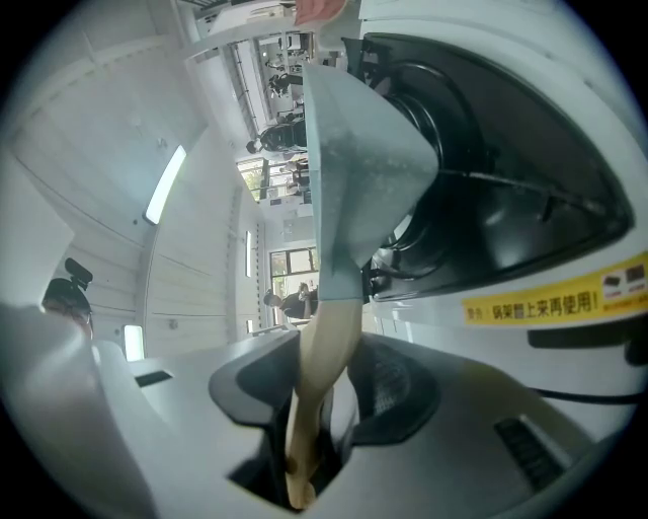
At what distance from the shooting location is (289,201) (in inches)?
206.22

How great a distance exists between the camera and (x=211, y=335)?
218.6 centimetres

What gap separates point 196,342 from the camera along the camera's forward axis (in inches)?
70.82

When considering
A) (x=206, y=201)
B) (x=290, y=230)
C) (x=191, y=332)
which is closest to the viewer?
(x=191, y=332)

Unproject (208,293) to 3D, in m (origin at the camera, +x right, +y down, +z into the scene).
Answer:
(-2.067, 0.631, 2.349)

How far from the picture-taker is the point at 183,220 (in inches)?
73.82

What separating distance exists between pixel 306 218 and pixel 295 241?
0.93 m

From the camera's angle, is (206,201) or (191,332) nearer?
(191,332)

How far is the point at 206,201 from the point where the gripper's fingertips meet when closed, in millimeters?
3486

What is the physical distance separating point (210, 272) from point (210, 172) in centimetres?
206.0

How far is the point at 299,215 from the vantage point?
5227 mm

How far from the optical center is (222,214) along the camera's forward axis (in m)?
3.08

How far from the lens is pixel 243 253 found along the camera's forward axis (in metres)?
3.77

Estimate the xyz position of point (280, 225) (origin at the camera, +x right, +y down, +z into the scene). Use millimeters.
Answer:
(-1437, -1137, 5104)

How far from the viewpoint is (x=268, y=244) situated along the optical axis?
496.2 cm

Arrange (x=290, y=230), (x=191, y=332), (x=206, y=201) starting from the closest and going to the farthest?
1. (x=191, y=332)
2. (x=206, y=201)
3. (x=290, y=230)

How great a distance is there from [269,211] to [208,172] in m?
2.68

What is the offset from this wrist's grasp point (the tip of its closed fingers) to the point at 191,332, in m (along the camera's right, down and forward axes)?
(-1.958, 1.067, 1.639)

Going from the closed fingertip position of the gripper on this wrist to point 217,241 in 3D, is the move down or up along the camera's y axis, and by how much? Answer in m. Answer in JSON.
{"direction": "up", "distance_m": 0.406}

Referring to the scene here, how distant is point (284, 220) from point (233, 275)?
271.4 centimetres

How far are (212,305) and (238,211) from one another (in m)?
2.44

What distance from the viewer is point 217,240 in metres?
2.85

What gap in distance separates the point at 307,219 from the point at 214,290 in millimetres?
3697

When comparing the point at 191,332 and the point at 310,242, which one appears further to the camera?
the point at 310,242

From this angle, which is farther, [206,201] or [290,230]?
[290,230]

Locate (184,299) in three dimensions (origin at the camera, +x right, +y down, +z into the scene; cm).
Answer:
(-202.9, 60.4, 176.0)
